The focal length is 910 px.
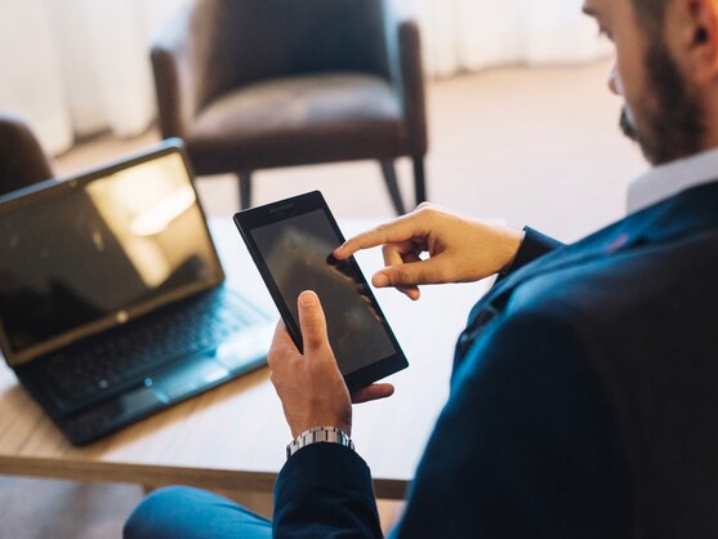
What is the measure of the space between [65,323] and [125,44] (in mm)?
2090

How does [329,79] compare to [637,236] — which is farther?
[329,79]

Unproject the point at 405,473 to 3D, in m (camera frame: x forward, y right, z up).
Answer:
(1.04, 0.05, -0.23)

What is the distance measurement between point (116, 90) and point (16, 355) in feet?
6.95

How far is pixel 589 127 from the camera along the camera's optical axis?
9.74ft

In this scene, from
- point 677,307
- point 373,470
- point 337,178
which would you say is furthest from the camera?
point 337,178

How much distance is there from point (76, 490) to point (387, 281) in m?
1.02

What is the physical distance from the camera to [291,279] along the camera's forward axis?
1.02 meters

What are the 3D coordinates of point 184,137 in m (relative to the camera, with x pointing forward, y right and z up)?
(2.20, -0.42, 0.32)

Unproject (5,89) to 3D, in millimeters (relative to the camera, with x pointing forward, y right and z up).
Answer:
(2988, -1158, 590)

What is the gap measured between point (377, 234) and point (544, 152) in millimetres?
1899

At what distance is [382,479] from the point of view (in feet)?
3.40

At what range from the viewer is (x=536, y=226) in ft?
8.10

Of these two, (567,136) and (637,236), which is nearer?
(637,236)

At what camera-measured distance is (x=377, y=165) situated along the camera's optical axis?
9.53 feet

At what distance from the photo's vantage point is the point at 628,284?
0.57 meters

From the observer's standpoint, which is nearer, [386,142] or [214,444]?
[214,444]

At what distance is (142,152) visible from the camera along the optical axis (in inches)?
52.9

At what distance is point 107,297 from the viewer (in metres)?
1.32

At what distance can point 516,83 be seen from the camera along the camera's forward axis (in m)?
3.39

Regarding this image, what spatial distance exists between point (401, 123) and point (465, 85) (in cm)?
137

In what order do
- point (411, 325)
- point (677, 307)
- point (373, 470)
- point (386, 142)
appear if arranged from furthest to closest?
1. point (386, 142)
2. point (411, 325)
3. point (373, 470)
4. point (677, 307)

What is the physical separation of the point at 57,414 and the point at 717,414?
0.85m
